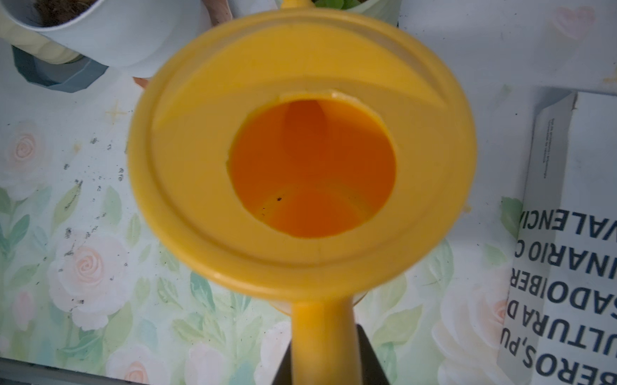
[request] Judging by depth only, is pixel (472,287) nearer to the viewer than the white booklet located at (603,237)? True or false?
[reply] false
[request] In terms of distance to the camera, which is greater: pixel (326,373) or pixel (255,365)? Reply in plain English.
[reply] Of pixel (326,373) and pixel (255,365), the camera is farther from pixel (255,365).
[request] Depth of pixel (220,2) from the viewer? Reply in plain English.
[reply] The camera sees pixel (220,2) at a depth of 27.6cm.
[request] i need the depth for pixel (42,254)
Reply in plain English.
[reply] The distance from the camera to pixel (42,254) is 31.0cm.
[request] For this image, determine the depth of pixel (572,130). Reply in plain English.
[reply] The estimated depth of pixel (572,130) from the camera is 17.2cm.
